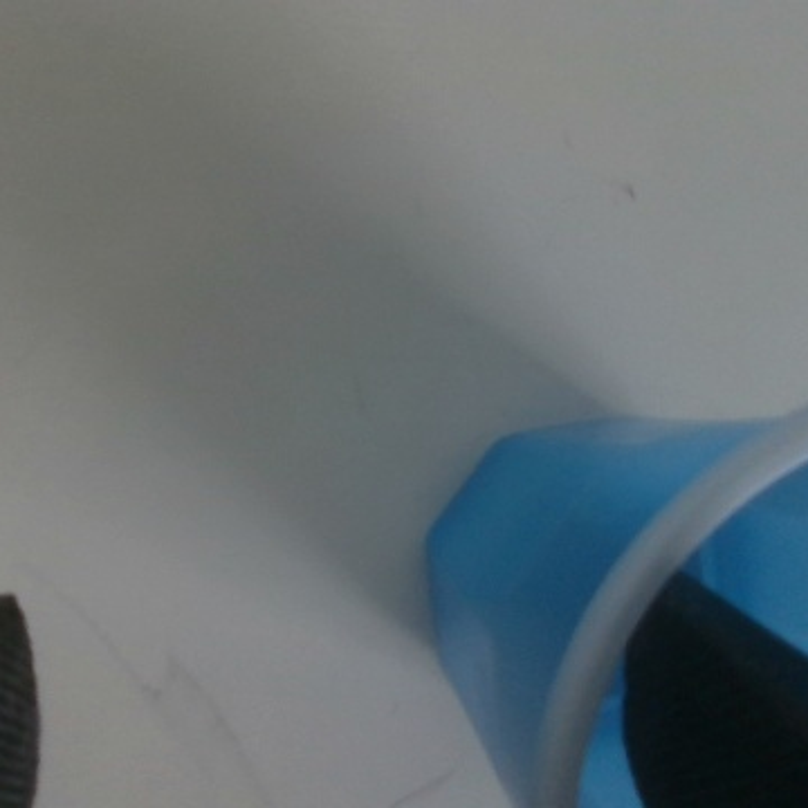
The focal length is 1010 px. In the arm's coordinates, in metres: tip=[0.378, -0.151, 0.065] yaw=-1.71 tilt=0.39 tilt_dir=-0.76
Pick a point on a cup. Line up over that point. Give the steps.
Cup: at (535, 548)
Going straight down, the gripper lands at: (289, 613)
Gap right in the picture ≈ 0.035 m
Gap up in the picture ≈ 0.009 m
Picture right, in the arm's axes = (cos(yaw), sin(yaw)) = (cos(-1.71), sin(-1.71)) = (-0.139, -0.990)
Picture up, in the arm's axes = (-sin(yaw), cos(yaw)) = (0.990, -0.139)
Move = gap right × picture right + gap up × picture up = 0.035 × (-0.139, -0.990) + 0.009 × (0.990, -0.139) = (0.004, -0.036) m
Goal = tip + move = (0.378, -0.151) + (0.004, -0.036) = (0.382, -0.187) m
Distance to move = √(0.004² + (-0.036)²) = 0.036 m
Lined up to begin with (within 0.02 m)? 0.036 ≥ 0.02, so no
